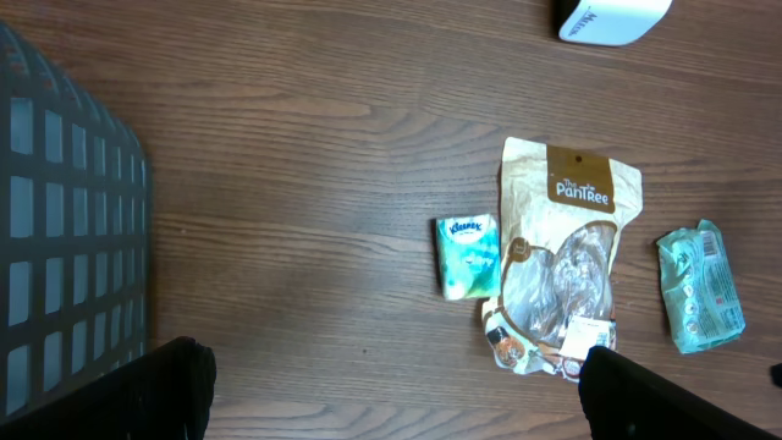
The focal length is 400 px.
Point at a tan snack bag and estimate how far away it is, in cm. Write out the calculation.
Position in the image: (571, 190)
Edge pixels: (547, 371), (576, 150)
Size in pixels = √((576 − 547)² + (371 − 150)²) = 223 px
Actual size ≈ 22.0 cm
Depth = focal length × actual size / size in pixels = 400 × 22.0 / 223 = 39.5 cm
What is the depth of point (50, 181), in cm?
19.2
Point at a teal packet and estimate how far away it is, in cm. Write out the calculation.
Position in the image: (697, 279)
Edge pixels: (681, 228), (713, 346)
Size in pixels = √((713 − 681)² + (346 − 228)²) = 122 px
Actual size ≈ 12.1 cm
Depth = focal length × actual size / size in pixels = 400 × 12.1 / 122 = 39.7 cm
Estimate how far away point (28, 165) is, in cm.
17.6
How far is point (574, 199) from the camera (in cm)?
37.9
